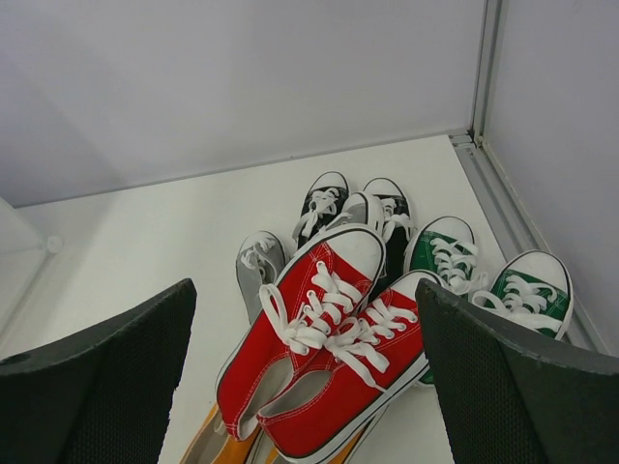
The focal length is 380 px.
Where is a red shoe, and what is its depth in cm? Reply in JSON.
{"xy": [325, 282], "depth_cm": 39.3}
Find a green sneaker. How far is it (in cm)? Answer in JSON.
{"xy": [532, 294], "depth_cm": 44.2}
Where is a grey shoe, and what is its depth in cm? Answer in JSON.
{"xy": [261, 258], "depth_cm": 51.2}
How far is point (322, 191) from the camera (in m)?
0.645
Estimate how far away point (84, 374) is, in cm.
7.6
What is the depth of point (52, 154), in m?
0.840
